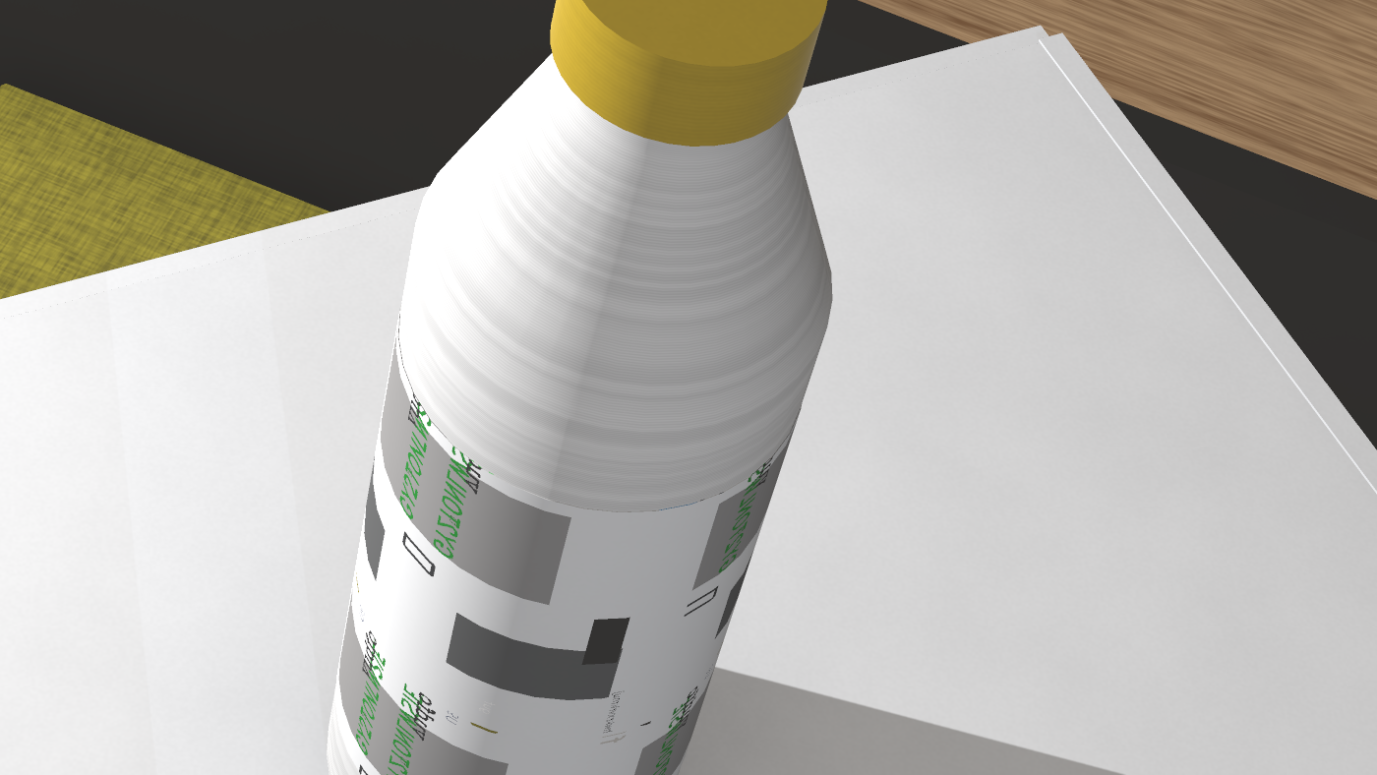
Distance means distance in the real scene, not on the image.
What's the length of the vector from point (1171, 106) to point (611, 682)? No need to be exact. Write numbers in words.
Two hundred twenty-one centimetres.

distance from camera to point (1352, 410)? No need to be exact. Write numbers in words.
One hundred fifteen centimetres.

From where this photo was taken, how far away is point (1171, 106)? No need to be exact. Write numbers in words.
Two hundred fifty-nine centimetres.

How far is point (903, 46) beyond point (611, 682) as seen from the camera? No need to be exact. Write numbers in words.
Sixty-eight centimetres.

What depth would a depth sensor at the camera report for point (478, 594)? No need to be exact. Write numbers in words.
Forty-two centimetres.

Depth to point (509, 528), please. No need to be exact. Write numbers in words.
Forty centimetres.

What is the depth value of point (89, 657)? No need to be exact. Write numbers in words.
Forty-nine centimetres.

how far is point (903, 46) from point (89, 657) in real life
No need to be exact. Write numbers in words.
Sixty-six centimetres.

